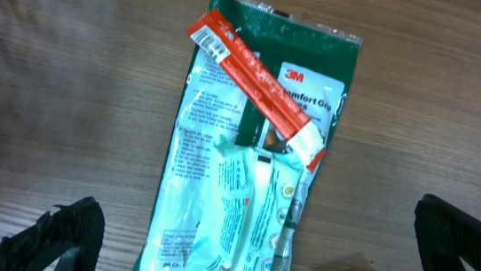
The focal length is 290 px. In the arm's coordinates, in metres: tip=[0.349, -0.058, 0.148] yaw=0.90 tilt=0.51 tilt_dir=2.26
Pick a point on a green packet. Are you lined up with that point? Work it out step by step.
Green packet: pixel (307, 52)
Spot straight below the gripper: (246, 162)
Gap right in the picture ≈ 0.054 m
Gap up in the picture ≈ 0.093 m
Picture right, in the arm's axes = (cos(yaw), sin(yaw)) = (cos(0.90), sin(0.90)) = (0.622, 0.783)
Picture up, in the arm's axes = (-sin(yaw), cos(yaw)) = (-0.783, 0.622)
Move = gap right · picture right + gap up · picture up = 0.054 · (0.622, 0.783) + 0.093 · (-0.783, 0.622) = (-0.039, 0.100) m
Goal = tip + move = (0.349, -0.058) + (-0.039, 0.100) = (0.310, 0.042) m
Length of the move = √((-0.039)² + 0.100²) = 0.107 m
Lined up (within 0.02 m)? 0.107 ≥ 0.02, so no
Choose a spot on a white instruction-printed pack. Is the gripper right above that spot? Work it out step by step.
White instruction-printed pack: pixel (218, 203)
Spot straight below the gripper: (246, 162)
Gap right in the picture ≈ -0.020 m
Gap up in the picture ≈ -0.030 m
Picture right, in the arm's axes = (cos(yaw), sin(yaw)) = (cos(0.90), sin(0.90)) = (0.622, 0.783)
Picture up, in the arm's axes = (-sin(yaw), cos(yaw)) = (-0.783, 0.622)
Move = gap right · picture right + gap up · picture up = -0.020 · (0.622, 0.783) + (-0.030) · (-0.783, 0.622) = (0.011, -0.034) m
Goal = tip + move = (0.349, -0.058) + (0.011, -0.034) = (0.360, -0.092) m
Length of the move = √(0.011² + (-0.034)²) = 0.036 m
Lined up (within 0.02 m)? 0.036 ≥ 0.02, so no
